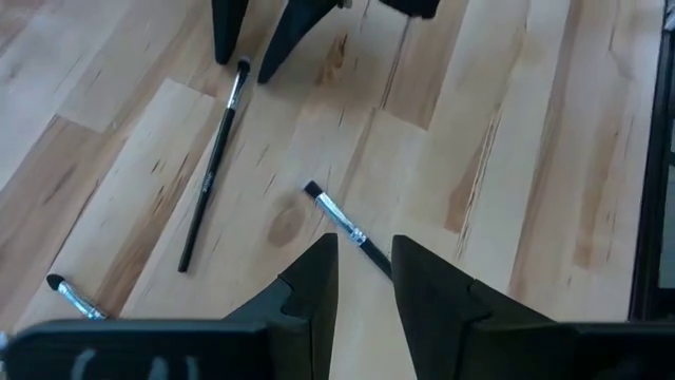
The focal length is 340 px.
Query: A scanner reads this picture one horizontal line at a time, beginning with the top line. Which of the thin dark makeup pencil at 245,67 or the thin brush at 314,191 does it reach first?
(a) the thin brush
(b) the thin dark makeup pencil
Result: b
Query: With a dark bar growing down from the image's top, would the thin dark makeup pencil at 245,67 stay uncovered longer than the thin brush at 314,191?
(a) yes
(b) no
Result: b
